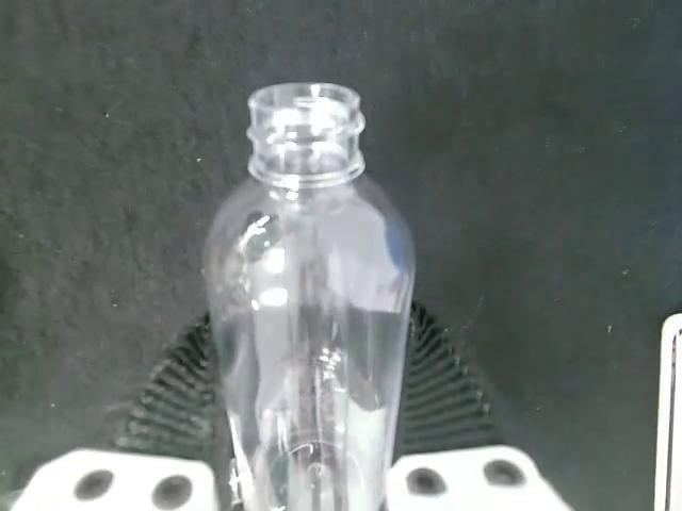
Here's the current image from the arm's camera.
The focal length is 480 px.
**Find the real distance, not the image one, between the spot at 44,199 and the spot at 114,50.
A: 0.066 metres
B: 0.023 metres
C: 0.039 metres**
A

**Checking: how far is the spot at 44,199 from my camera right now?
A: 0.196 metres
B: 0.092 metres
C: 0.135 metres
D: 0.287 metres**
A

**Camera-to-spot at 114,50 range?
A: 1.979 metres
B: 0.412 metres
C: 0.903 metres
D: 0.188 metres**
D

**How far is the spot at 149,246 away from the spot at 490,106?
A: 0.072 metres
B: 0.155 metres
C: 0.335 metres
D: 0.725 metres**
B

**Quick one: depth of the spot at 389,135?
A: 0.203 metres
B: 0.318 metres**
A

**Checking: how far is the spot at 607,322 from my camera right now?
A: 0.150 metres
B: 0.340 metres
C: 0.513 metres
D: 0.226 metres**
D

